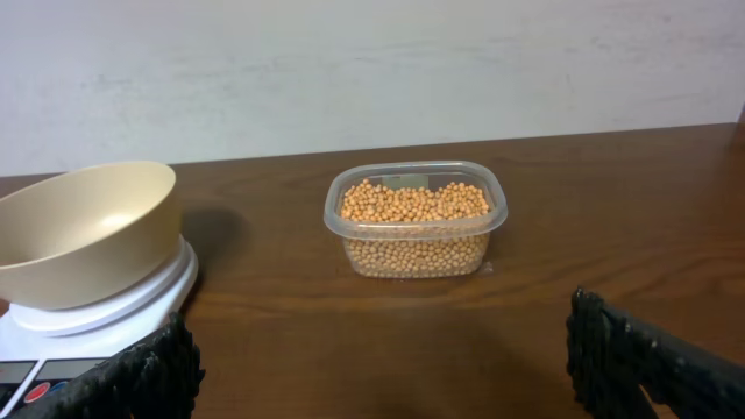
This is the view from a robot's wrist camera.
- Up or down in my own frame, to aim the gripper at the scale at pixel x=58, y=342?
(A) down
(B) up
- (A)
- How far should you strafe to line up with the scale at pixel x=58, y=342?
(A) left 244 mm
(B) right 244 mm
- (A)
